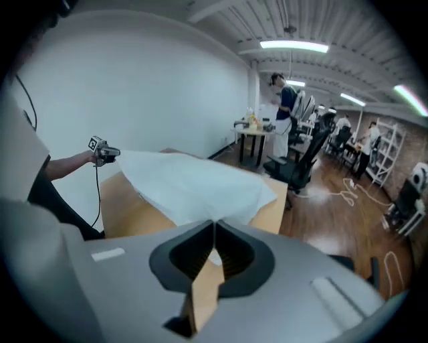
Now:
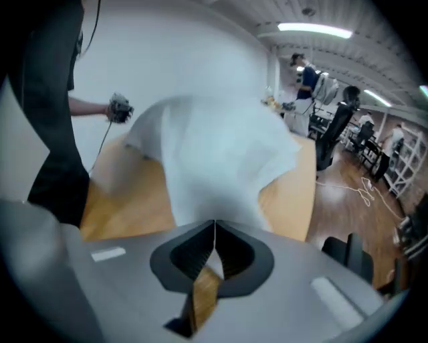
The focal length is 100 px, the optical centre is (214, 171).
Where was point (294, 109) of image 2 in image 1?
[274, 129]
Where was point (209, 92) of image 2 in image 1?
[194, 119]
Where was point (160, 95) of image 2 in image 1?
[148, 128]
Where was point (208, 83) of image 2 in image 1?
[193, 111]
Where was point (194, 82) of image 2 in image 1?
[180, 112]
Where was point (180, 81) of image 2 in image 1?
[166, 112]
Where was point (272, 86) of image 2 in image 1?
[253, 103]
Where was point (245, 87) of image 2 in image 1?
[227, 109]
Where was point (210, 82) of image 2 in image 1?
[195, 110]
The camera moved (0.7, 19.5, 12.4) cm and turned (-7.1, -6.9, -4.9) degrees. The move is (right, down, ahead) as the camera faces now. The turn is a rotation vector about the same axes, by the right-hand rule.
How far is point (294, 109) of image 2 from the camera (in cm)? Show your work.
Same point in image 1: (274, 129)
Lens distortion: too large to triangulate
Depth by eye ~ 120.8 cm
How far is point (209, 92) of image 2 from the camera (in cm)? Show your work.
Same point in image 1: (194, 119)
Lens distortion: too large to triangulate
Depth by eye ~ 151.0 cm
